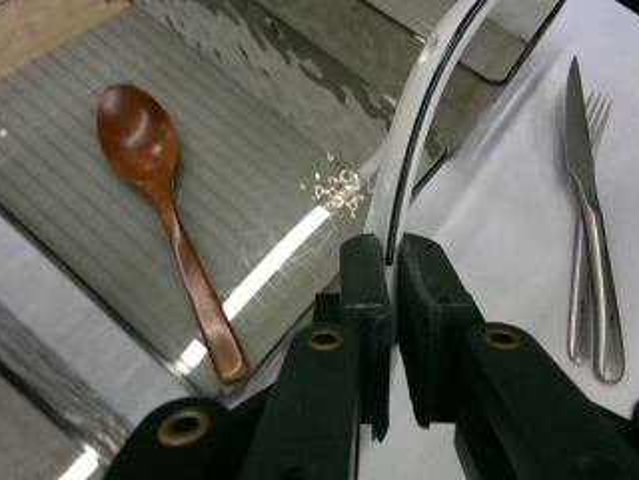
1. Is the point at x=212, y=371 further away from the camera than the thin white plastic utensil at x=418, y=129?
Yep
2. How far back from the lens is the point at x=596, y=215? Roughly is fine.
Roughly 27 centimetres
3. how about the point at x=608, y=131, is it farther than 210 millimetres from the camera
Yep
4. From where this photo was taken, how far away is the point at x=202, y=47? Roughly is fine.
Roughly 30 centimetres
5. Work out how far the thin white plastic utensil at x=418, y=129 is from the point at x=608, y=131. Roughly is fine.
Roughly 31 centimetres
